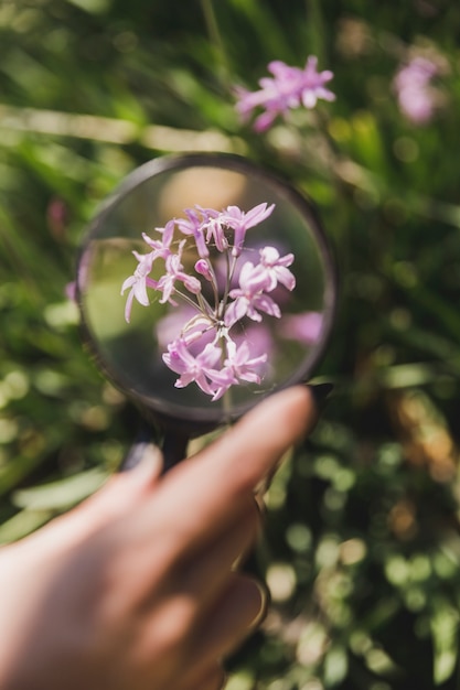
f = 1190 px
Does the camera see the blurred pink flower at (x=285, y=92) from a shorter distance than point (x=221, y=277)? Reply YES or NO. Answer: NO
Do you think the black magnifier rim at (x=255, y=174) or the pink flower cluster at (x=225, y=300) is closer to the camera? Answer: The pink flower cluster, by the look of it.
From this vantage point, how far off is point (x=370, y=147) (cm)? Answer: About 60.5 centimeters from the camera.
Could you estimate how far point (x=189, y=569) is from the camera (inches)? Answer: I'd estimate 12.9 inches.
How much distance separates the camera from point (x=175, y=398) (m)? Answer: Approximately 0.389 meters.
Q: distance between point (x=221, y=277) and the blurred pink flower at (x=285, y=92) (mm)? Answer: About 158 millimeters.
